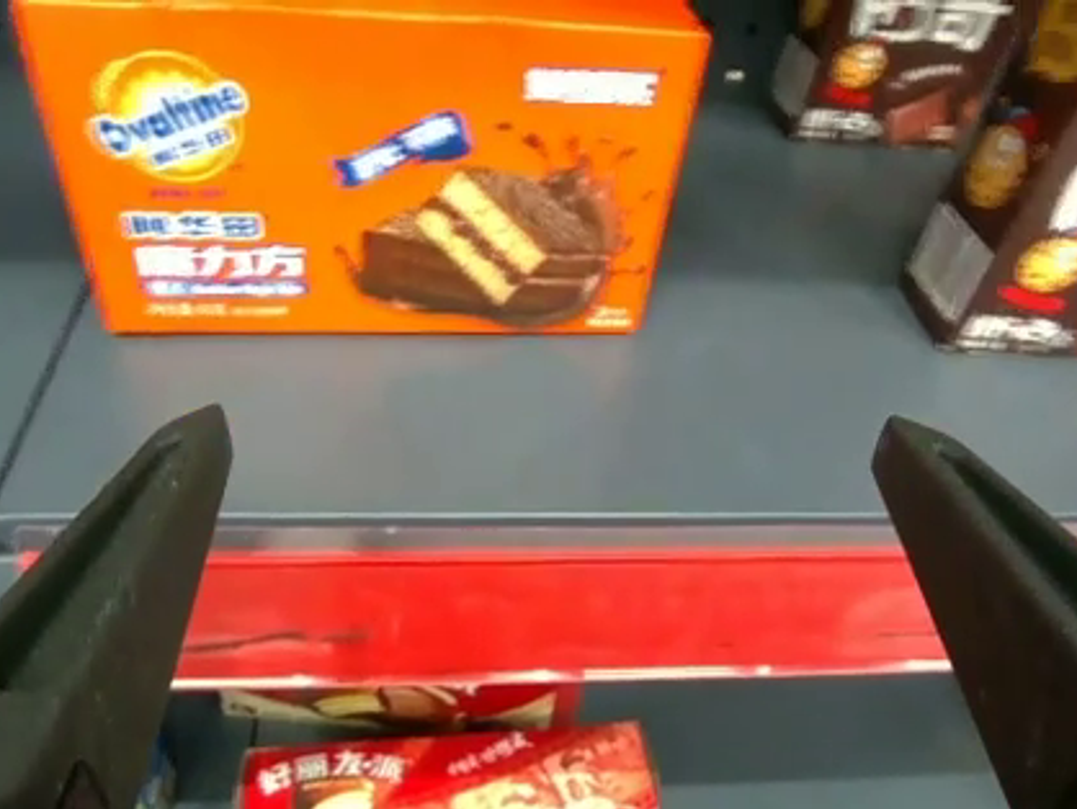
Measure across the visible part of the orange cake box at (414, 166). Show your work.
Physical size ≈ 17.4 cm
Opposite edges: (57, 166), (676, 166)
Size in the image = 676 - 57 = 619 px
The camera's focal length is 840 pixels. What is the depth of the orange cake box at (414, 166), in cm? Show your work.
Depth = focal length · physical size / size in the image = 840 · 17.4 / 619 = 23.6 cm
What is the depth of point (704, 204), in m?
0.358
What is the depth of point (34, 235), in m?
0.303
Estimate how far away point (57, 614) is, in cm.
8.3
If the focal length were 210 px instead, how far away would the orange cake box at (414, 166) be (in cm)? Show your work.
Depth = focal length · physical size / size in the image = 210 · 17.4 / 619 = 5.9 cm
